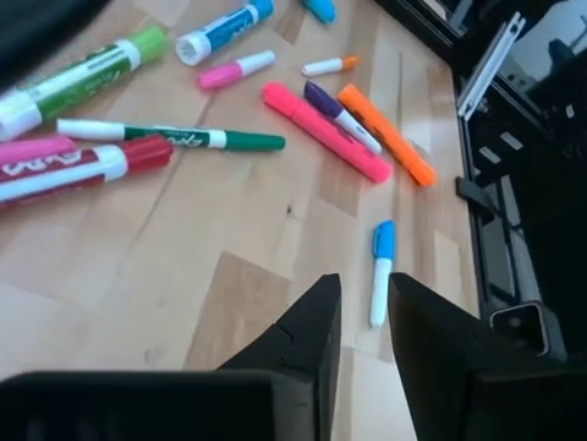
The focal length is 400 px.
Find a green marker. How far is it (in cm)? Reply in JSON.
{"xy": [97, 130], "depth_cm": 20.5}
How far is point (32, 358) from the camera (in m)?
0.154
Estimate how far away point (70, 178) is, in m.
0.181
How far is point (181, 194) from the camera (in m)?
0.227
